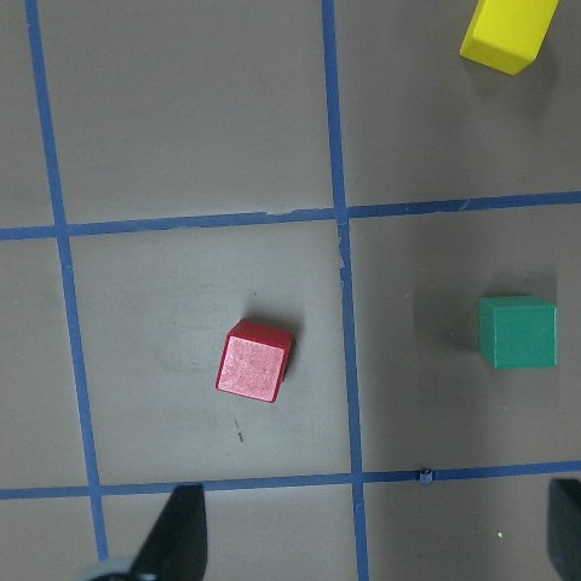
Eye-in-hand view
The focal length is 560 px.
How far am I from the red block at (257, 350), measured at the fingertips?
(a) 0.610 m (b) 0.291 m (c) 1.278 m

b

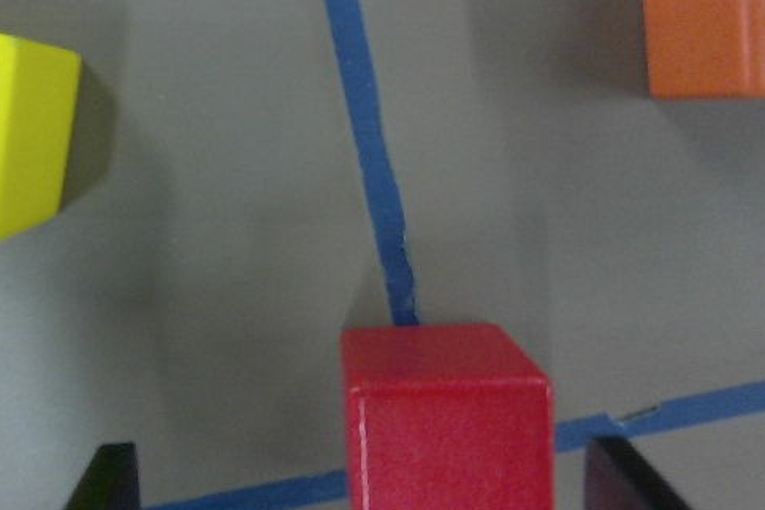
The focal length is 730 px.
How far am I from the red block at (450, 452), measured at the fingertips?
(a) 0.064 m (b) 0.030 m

b

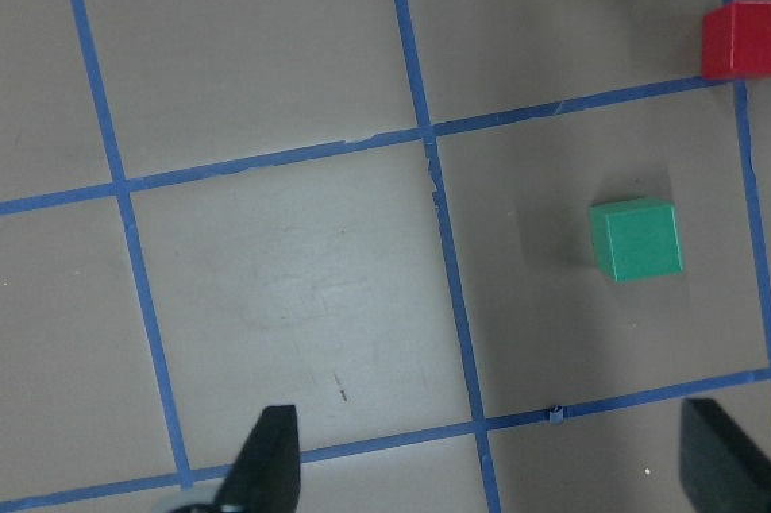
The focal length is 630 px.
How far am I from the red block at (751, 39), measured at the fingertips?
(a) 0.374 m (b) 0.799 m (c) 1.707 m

a

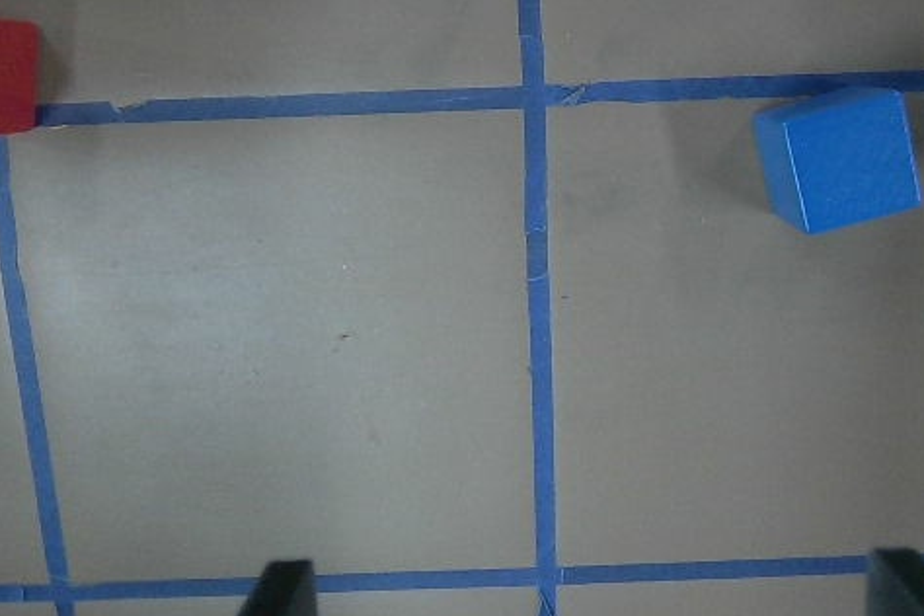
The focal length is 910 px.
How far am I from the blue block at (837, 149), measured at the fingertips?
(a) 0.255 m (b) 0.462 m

a

